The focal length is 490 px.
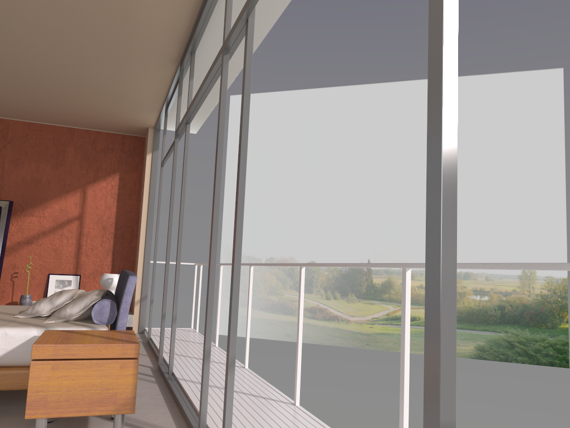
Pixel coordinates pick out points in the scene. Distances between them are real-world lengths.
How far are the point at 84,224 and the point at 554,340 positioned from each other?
64.3ft

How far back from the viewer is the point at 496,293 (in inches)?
835

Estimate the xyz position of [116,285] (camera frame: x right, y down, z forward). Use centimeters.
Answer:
(-183, 78, 535)

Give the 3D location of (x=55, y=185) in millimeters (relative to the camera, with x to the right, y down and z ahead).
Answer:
(-3590, -448, 7717)

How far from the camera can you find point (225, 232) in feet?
84.9

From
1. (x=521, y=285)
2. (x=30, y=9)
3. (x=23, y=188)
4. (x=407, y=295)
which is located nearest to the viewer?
(x=407, y=295)

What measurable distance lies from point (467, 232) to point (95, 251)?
18.0 metres

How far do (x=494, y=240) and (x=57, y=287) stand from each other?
1881 centimetres

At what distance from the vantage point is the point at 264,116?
26.0m

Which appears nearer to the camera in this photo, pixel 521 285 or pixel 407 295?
pixel 407 295

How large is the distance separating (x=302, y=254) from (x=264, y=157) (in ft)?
18.0

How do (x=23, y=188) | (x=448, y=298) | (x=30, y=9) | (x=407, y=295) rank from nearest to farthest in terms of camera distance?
(x=448, y=298) < (x=407, y=295) < (x=30, y=9) < (x=23, y=188)

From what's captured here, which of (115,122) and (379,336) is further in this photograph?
(379,336)

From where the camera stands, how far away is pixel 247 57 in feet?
8.76

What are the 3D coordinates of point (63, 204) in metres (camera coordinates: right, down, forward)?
(-3.47, -0.15, 7.73)

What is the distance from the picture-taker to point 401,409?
2312mm

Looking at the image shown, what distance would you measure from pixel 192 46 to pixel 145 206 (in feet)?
11.6

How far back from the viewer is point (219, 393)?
3764 millimetres

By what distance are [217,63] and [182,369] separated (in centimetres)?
279

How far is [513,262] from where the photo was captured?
2116cm

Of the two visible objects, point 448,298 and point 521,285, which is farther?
point 521,285

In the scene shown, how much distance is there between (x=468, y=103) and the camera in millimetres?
22606

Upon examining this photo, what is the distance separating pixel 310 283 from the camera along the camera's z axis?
24009 millimetres
